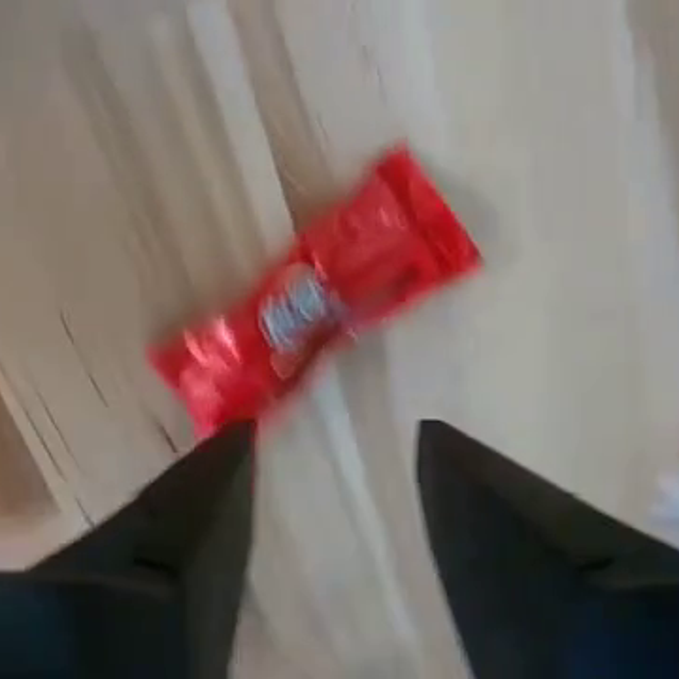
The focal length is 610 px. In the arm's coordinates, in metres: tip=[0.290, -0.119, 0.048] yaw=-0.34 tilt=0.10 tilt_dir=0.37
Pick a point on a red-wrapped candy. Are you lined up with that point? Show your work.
Red-wrapped candy: at (314, 310)
Spot straight below the gripper: (312, 359)
Gap right in the picture ≈ 0.000 m
Gap up in the picture ≈ 0.014 m
Picture right, in the arm's axes = (cos(yaw), sin(yaw)) = (cos(-0.34), sin(-0.34)) = (0.943, -0.333)
Picture up, in the arm's axes = (-sin(yaw), cos(yaw)) = (0.333, 0.943)
Move = gap right * picture right + gap up * picture up = 0.000 * (0.943, -0.333) + 0.014 * (0.333, 0.943) = (0.005, 0.013) m
Goal = tip + move = (0.290, -0.119) + (0.005, 0.013) = (0.295, -0.106) m
Distance to move = sqrt(0.005^2 + 0.013^2) = 0.014 m
Lined up (within 0.02 m)? 0.014 < 0.02, so yes
